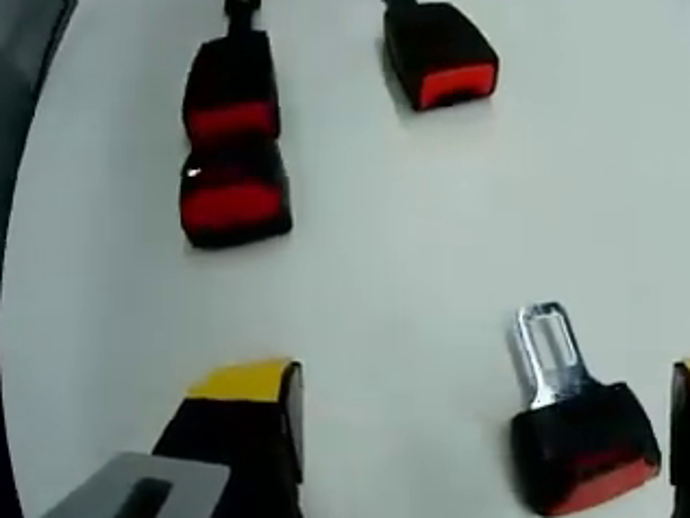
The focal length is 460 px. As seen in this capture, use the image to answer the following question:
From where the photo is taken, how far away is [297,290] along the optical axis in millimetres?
214

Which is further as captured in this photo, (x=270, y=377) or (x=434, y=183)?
(x=434, y=183)

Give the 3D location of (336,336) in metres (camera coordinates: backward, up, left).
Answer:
(-0.203, -0.034, 0.005)

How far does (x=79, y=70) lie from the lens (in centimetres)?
30.1

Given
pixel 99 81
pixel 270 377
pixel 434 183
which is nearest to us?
pixel 270 377

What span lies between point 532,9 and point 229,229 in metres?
0.285

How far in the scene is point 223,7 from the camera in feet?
1.050

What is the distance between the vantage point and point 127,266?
0.736ft

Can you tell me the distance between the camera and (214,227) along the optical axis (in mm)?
206

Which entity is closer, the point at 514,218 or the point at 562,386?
the point at 562,386

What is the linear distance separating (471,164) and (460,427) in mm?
138

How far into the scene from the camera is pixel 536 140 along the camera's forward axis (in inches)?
9.62

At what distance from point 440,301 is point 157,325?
0.135 metres

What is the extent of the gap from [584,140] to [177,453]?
10.34 inches

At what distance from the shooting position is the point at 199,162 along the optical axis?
20.9 cm

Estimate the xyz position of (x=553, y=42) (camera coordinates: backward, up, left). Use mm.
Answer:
(-285, 158, -149)

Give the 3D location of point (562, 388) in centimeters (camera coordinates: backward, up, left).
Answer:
(-16.8, -5.6, -8.4)

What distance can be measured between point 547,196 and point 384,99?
0.113 m

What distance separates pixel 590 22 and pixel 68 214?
1.324 ft

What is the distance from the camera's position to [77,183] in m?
0.250

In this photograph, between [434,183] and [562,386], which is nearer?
[562,386]

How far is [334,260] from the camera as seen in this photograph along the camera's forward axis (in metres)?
0.220

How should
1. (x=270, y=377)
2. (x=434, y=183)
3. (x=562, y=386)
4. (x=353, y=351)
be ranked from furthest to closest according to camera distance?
(x=434, y=183), (x=353, y=351), (x=562, y=386), (x=270, y=377)
